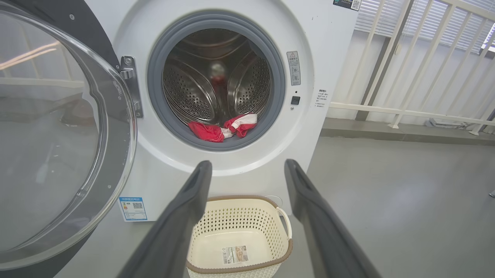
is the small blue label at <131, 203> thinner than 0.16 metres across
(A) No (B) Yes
B
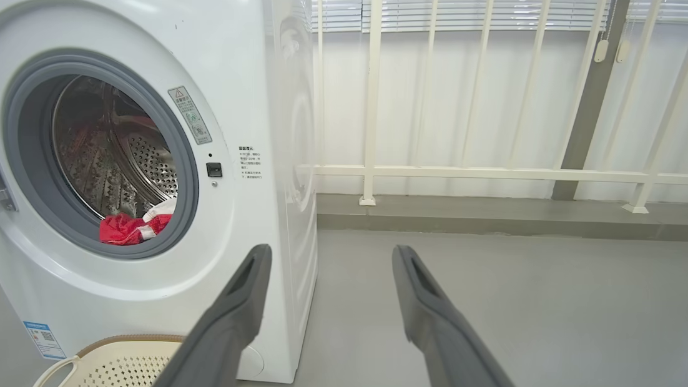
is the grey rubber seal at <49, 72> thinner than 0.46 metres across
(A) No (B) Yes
B
